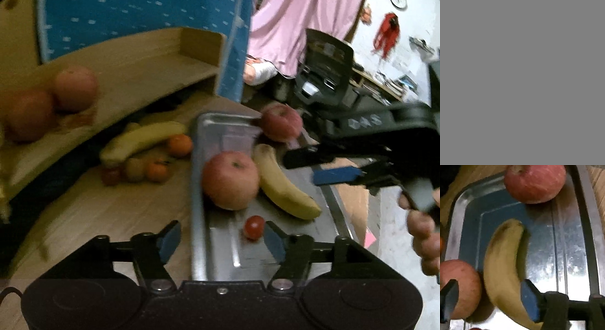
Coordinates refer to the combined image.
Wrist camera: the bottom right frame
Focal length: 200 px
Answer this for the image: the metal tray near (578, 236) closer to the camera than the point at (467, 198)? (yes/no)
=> Yes.
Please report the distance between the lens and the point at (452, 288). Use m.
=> Roughly 0.11 m from the viewpoint.
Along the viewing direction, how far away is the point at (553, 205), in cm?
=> 24 cm, roughly.
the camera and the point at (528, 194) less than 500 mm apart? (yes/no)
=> Yes.
